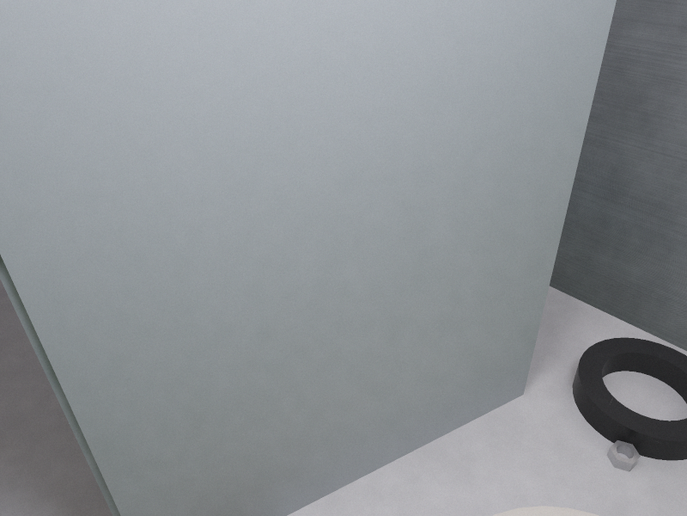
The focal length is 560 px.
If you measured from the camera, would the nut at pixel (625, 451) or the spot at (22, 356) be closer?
The nut at pixel (625, 451).
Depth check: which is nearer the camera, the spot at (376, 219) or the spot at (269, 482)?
The spot at (376, 219).
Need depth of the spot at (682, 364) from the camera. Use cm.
49.1 cm.
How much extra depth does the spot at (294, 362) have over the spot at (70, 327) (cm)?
8.2 cm.
